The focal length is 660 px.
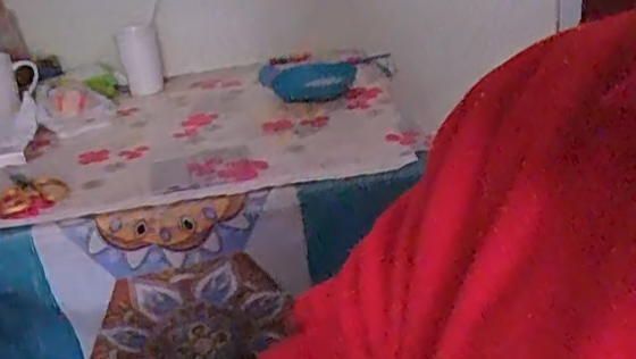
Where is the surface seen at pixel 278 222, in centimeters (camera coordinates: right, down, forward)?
(-4.9, 5.3, 82.2)

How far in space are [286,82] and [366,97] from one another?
0.143 meters

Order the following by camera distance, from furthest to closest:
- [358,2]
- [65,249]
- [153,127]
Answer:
[358,2] → [153,127] → [65,249]

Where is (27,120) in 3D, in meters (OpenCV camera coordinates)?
(-0.443, -0.089, 1.010)

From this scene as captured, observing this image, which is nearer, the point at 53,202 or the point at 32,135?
the point at 53,202

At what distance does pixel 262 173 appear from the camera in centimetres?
83.9

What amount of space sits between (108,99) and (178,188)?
0.386 meters

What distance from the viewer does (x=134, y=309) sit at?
0.851 m

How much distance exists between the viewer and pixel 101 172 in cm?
91.7

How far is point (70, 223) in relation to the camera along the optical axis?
31.06 inches

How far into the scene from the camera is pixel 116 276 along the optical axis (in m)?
0.816

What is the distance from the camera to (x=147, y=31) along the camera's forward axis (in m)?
1.202

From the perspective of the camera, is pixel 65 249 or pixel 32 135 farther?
pixel 32 135

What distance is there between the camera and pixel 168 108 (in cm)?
116.0

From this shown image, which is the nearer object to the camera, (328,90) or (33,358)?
(33,358)

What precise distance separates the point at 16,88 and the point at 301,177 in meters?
0.638

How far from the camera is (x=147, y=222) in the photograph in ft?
2.618

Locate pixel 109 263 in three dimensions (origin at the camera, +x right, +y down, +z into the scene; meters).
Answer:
(-0.253, 0.101, 0.802)

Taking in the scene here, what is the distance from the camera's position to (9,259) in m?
0.782

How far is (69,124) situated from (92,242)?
33.6 cm

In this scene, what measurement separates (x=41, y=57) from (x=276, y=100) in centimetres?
50.2

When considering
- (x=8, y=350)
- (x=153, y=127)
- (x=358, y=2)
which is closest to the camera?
(x=8, y=350)

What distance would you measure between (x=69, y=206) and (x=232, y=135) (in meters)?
0.265
